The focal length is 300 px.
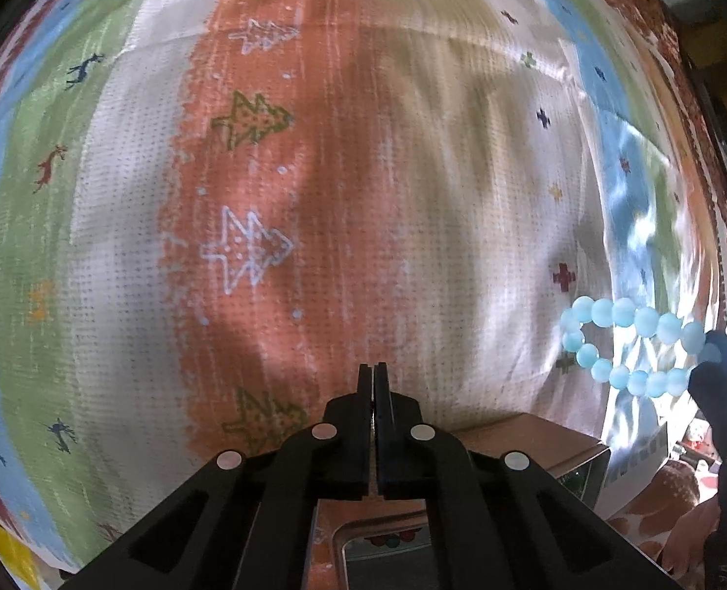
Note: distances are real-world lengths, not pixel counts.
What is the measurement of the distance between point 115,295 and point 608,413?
0.357m

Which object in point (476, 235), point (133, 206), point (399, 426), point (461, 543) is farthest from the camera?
point (476, 235)

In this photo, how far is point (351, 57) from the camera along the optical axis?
0.135 meters

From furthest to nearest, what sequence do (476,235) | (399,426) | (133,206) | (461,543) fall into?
1. (476,235)
2. (133,206)
3. (399,426)
4. (461,543)

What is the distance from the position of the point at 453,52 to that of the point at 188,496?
251 millimetres

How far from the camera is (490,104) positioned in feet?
0.500

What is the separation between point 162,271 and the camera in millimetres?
118

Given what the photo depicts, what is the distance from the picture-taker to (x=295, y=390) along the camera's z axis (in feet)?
0.445

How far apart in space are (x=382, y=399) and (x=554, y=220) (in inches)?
6.55

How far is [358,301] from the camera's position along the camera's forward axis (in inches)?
5.56

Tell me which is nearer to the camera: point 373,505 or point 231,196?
point 373,505

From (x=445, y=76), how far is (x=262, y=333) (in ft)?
0.595

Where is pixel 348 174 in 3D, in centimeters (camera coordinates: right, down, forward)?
(-0.8, -5.9, 13.8)

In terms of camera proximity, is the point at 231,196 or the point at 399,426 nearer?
the point at 399,426

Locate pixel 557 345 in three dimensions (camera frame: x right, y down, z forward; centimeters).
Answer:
(13.0, 3.3, 17.0)

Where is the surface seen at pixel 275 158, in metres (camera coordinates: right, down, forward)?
(-0.043, -0.066, 0.130)

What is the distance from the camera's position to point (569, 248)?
0.172m

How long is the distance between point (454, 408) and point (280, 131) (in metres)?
0.173

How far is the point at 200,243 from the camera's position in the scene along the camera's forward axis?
122 mm

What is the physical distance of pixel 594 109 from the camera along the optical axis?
17.7 cm

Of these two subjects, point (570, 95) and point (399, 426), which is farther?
point (570, 95)

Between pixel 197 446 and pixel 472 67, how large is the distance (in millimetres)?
278

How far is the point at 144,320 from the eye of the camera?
4.54 inches
